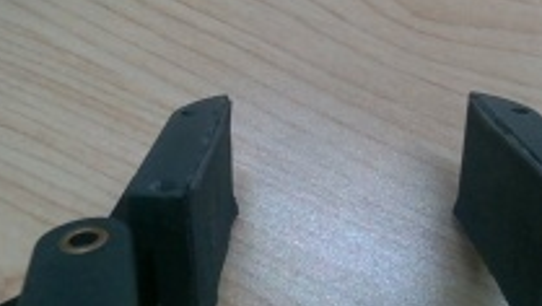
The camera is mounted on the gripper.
Q1. What is the direct line distance between the surface at [141, 97] and the surface at [538, 107] (metres)?
A1. The surface at [538, 107] lies at a distance from the surface at [141, 97] of about 0.088 metres.

Q2. The surface at [89, 211] and the surface at [447, 299]: distance (metres)?
A2. The distance separating the surface at [89, 211] and the surface at [447, 299] is roughly 0.071 metres.

Q3. What's the distance to the surface at [263, 84] from the camera position (metres)?
A3. Seen from the camera, the surface at [263, 84] lies at a depth of 0.127 metres.

Q4. In this photo, does the surface at [538, 107] lie less than 0.06 metres from the point the shot was taken from? (Y/N)
A4. N.

Q5. Report the depth value at the surface at [302, 185]. Measure in metres.
A5. From the viewpoint of this photo, the surface at [302, 185] is 0.115 metres away.

Q6. What depth would a depth sensor at the camera report for the surface at [379, 159] (metres)?
A6. The surface at [379, 159] appears at a camera distance of 0.117 metres.

Q7. How far from the camera would you say the surface at [141, 97] is (metres)?
A7. The range from the camera to the surface at [141, 97] is 0.127 metres.

Q8. How far away from the viewer does the surface at [447, 299] sit (metres)?
A8. The camera is separated from the surface at [447, 299] by 0.104 metres.

